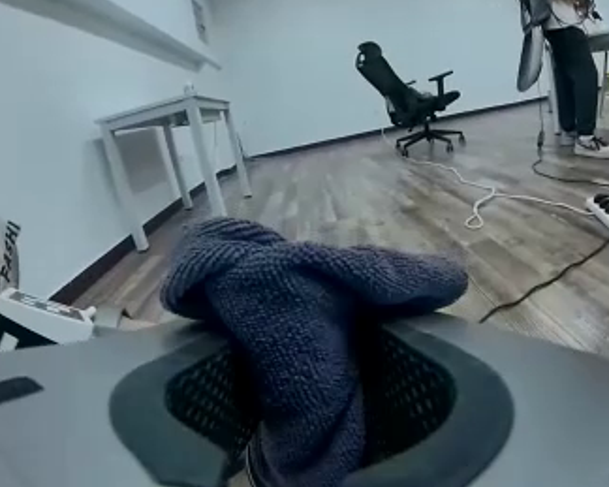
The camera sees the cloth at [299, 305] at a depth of 3.6 inches.
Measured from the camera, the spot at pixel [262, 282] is 3.5 inches away.
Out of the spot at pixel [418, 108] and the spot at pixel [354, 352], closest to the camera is the spot at pixel [354, 352].
